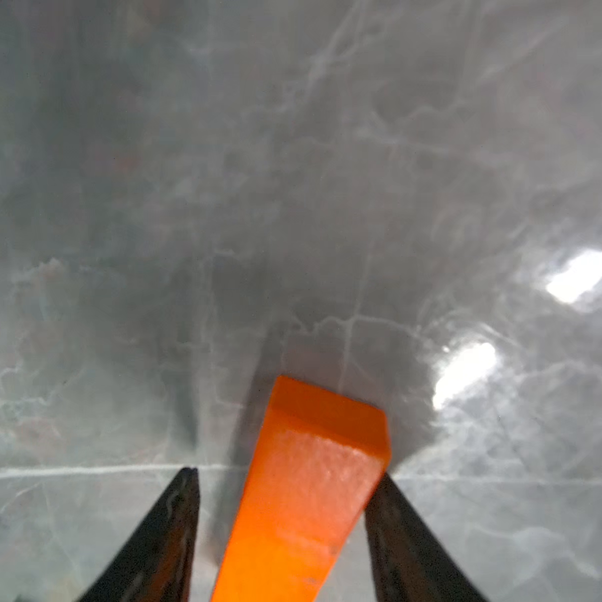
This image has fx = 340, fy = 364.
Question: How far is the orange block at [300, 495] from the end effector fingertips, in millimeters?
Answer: 17 millimeters

